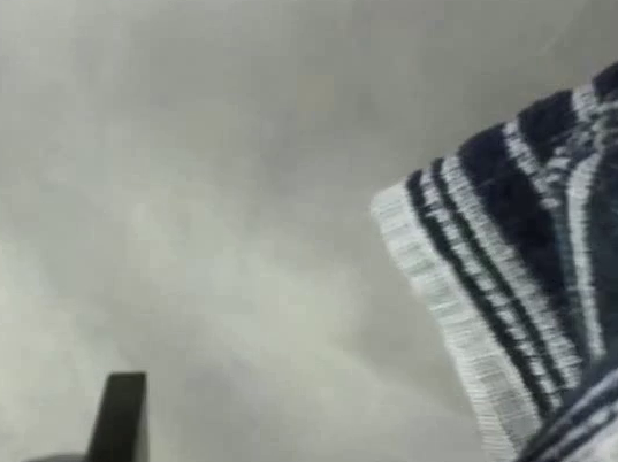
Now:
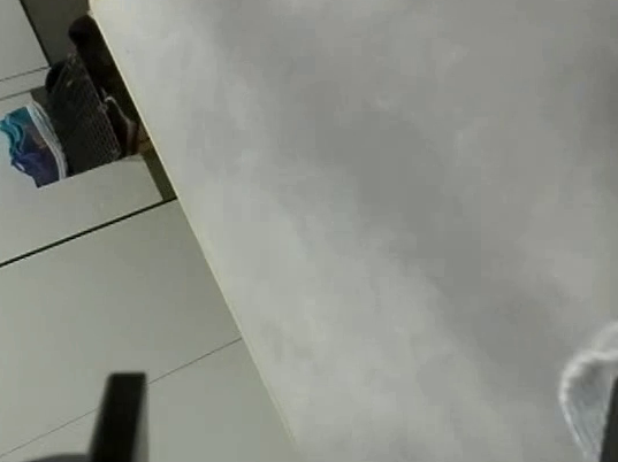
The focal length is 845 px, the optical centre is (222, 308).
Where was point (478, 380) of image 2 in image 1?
[176, 456]
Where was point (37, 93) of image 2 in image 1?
out of view
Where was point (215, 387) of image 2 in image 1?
out of view
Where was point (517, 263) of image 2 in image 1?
[202, 337]
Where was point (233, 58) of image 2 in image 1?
out of view
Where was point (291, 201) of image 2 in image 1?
out of view
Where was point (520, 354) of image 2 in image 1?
[213, 427]
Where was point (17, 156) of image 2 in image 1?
out of view
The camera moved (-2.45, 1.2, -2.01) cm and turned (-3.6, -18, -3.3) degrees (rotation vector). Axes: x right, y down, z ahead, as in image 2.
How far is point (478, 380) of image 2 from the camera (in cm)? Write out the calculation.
Match in image 1: (176, 456)
Lens distortion: small
Without the rotation = (176, 456) rotated by (3.6, 18, 3.3) degrees = (438, 410)
Shift in x = 438 − 478 = -40 px
Pixels from centre = 438 − 222 = 216 px
Depth = (focal length × move right − pixels from centre × move ahead) / shift = (845 × (-2.45) − 216 × (-2.01)) / (-40) = (-2070.25 − (-434.16)) / (-40) = -1636.09 / (-40) = 40.9 cm
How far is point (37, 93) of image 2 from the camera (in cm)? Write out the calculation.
Match in image 1: out of view, so can't triangulate
Estimated depth ≈ 258.6 cm
